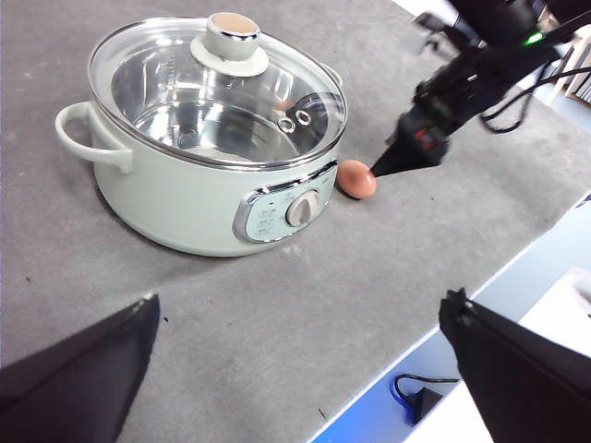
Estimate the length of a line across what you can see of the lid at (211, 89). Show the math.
Actual size ≈ 23.8 cm
Edges: (92, 87), (342, 93)
Size in the image = √((342 − 92)² + (93 − 87)²) = 250 px
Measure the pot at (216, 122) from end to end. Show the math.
Actual size ≈ 24.5 cm
Edges: (90, 62), (325, 205)
Size in the image = √((325 − 90)² + (205 − 62)²) = 275 px
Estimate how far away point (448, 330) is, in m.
0.128
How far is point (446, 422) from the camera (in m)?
0.388
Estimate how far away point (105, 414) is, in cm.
10.1
